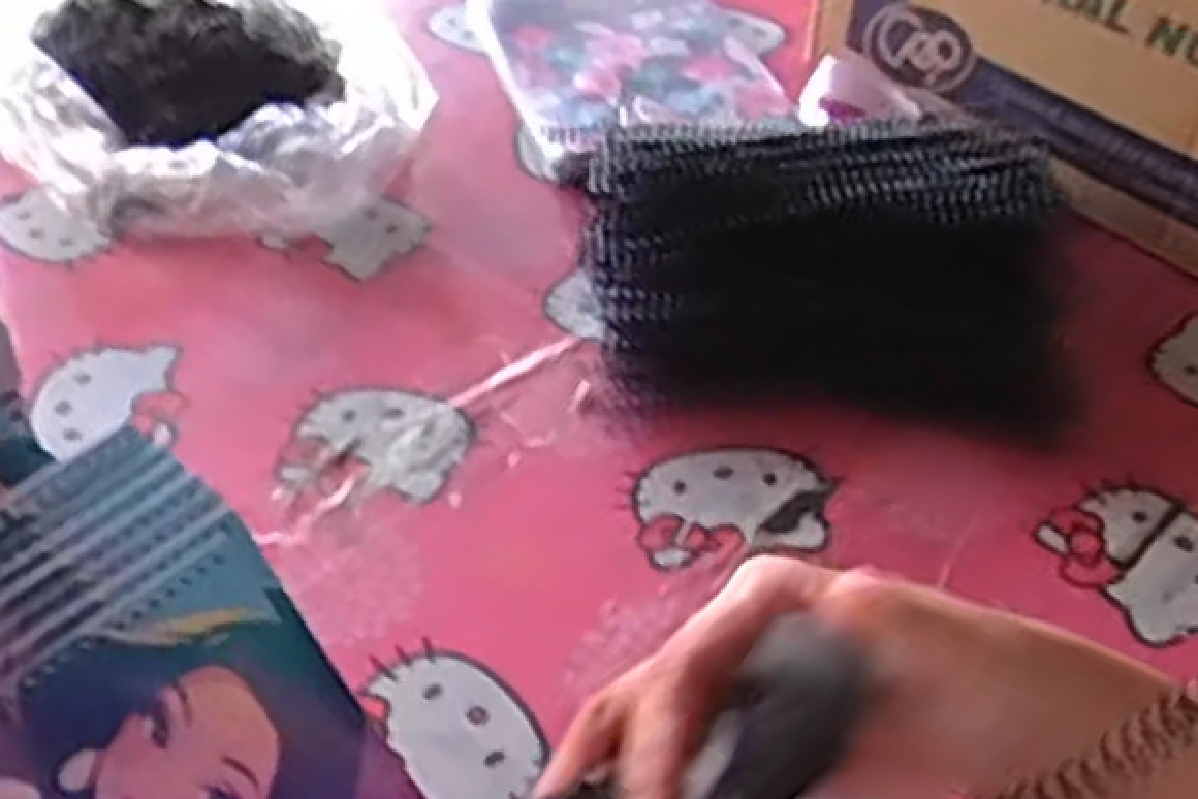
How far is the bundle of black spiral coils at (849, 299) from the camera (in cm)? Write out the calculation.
Endpoints: (581, 266), (1061, 266)
True size ≈ 22.8 cm
Size in the image = 1061 - 581 = 480 px
Focal length ≈ 1420 px
Distance = focal length * true size / size in the image = 1420 * 22.8 / 480 = 67.5 cm
